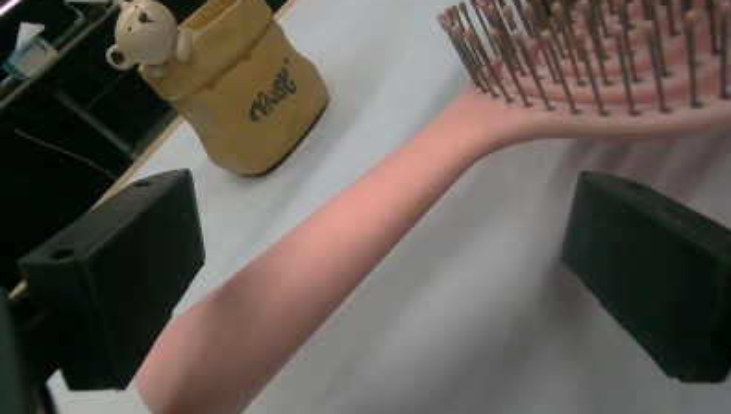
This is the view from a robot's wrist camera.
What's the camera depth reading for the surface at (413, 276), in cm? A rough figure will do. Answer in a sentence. The camera's distance to the surface at (413, 276) comes out to 14 cm.
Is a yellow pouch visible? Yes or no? Yes
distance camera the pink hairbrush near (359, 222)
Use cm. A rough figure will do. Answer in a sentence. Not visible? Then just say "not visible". Relative to the camera, the pink hairbrush near (359, 222) sits at a depth of 9 cm.
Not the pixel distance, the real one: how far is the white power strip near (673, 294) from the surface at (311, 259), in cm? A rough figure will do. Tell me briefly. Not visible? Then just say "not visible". not visible
